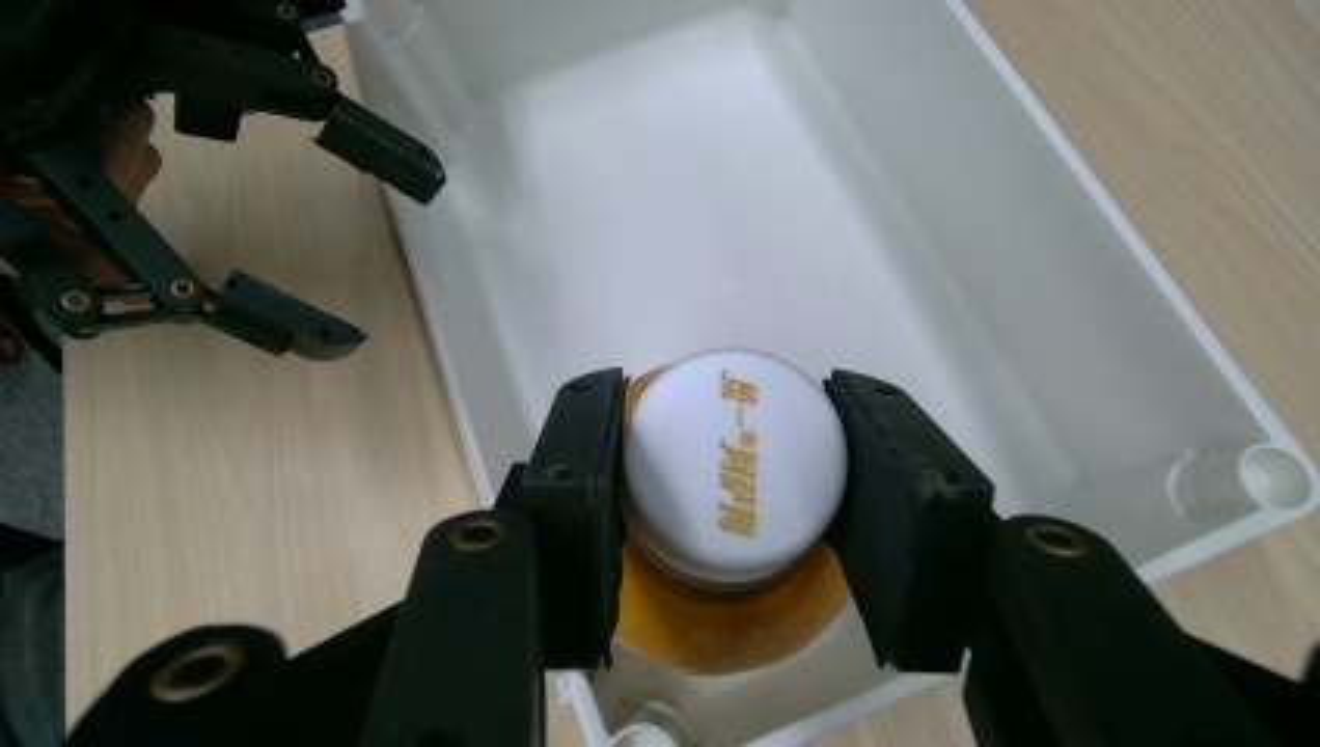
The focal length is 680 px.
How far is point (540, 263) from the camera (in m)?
0.291
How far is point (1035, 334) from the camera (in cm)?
24.1
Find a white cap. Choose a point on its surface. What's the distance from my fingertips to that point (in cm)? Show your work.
Where the fingertips would meet: pixel (712, 413), depth ≈ 11.2 cm
White cap: pixel (736, 449), depth ≈ 8.5 cm
Ahead = object depth − fingertip depth = 8.5 − 11.2 = -2.7 cm
Right of the fingertips ≈ 0.1 cm
Down from the fingertips ≈ 0.3 cm
Distance = √(ahead² + right² + down²) = √((-2.7)² + 0.1² + 0.3²) = 2.7 cm
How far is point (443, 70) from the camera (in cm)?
28.8
